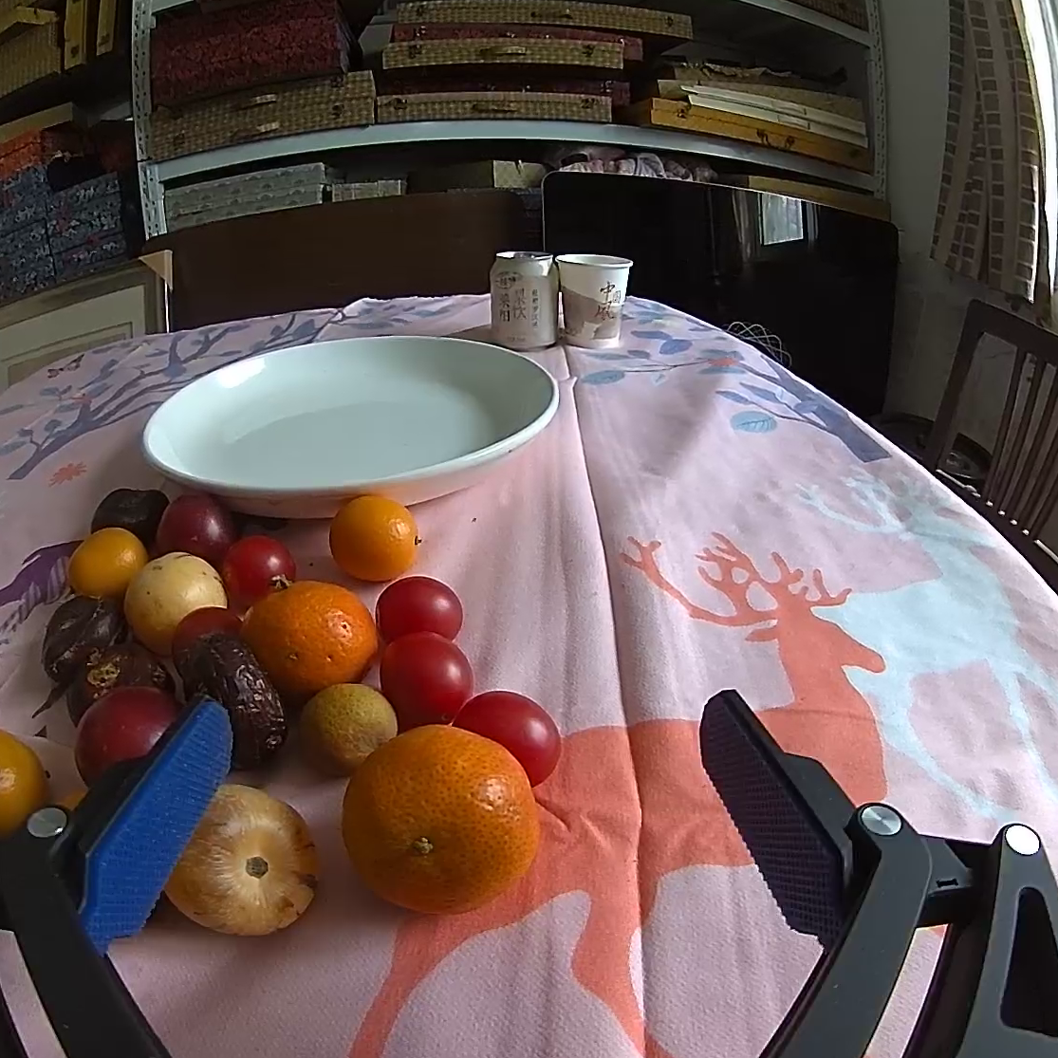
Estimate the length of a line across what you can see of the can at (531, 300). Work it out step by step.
Physical span ~ 6.1 cm
Opposite edges: (491, 300), (557, 300)
Span in the image = 557 - 491 = 66 px
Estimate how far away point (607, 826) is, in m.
0.145
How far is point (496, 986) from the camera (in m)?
0.107
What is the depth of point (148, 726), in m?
0.139
